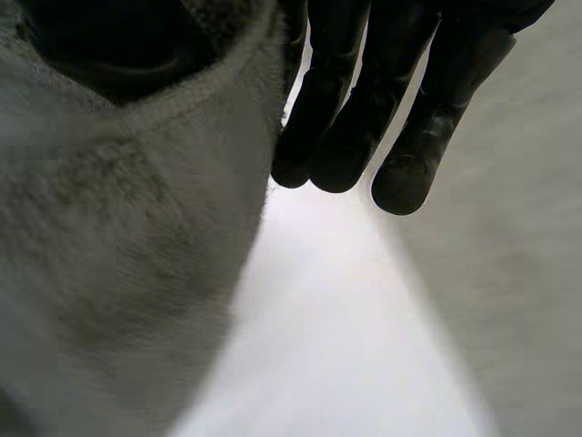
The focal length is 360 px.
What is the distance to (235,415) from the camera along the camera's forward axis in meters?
0.281

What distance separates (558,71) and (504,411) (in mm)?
507

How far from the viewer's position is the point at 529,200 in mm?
500

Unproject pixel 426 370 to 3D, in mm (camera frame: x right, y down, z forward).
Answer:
(188, 211, 483)

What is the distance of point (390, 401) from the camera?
0.405 meters

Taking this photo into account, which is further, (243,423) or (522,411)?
(522,411)

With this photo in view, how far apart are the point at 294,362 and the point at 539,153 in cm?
43.0

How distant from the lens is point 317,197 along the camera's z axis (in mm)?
504

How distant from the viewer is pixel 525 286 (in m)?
0.519

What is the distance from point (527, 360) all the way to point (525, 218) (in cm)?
21.4

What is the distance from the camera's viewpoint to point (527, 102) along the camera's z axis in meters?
0.484

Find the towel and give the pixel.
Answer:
(128, 237)

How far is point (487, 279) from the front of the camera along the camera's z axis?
54.9cm

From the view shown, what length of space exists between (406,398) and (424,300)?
18.2 cm

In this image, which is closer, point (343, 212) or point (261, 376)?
point (261, 376)

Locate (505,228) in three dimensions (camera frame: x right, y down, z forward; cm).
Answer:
(32.1, 2.0, 52.5)

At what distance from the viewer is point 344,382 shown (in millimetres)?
371

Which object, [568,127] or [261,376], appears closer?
[261,376]
